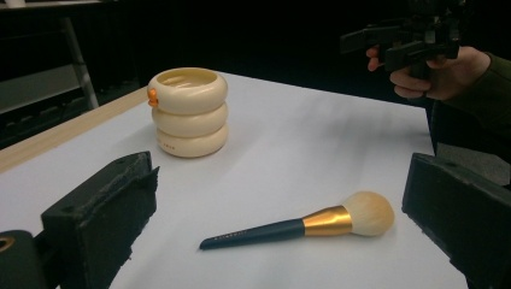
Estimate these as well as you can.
The distance of the makeup brush seen at (363, 217) from the gold ferrule seen at (329, 222) is about three centimetres.
The gold ferrule is at a depth of twenty-five centimetres.
The physical length of the gold ferrule comes to roughly five centimetres.
In camera coordinates, the makeup brush has a depth of twenty-five centimetres.
